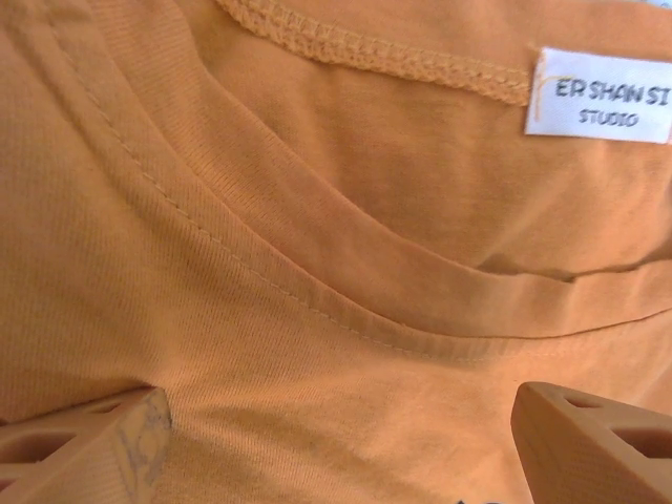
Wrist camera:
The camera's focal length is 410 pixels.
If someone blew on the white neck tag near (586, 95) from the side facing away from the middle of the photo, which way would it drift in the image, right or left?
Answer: left
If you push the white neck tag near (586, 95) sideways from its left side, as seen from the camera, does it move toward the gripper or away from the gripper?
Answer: away from the gripper
